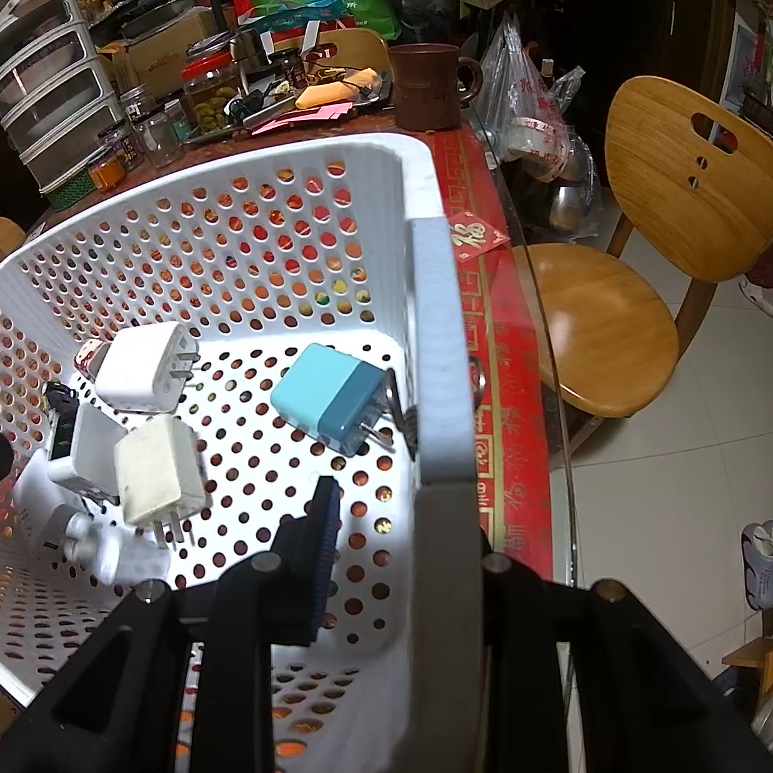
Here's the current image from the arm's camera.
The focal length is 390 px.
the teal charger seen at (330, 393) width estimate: 2.1 inches
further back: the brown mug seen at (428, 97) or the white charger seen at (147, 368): the brown mug
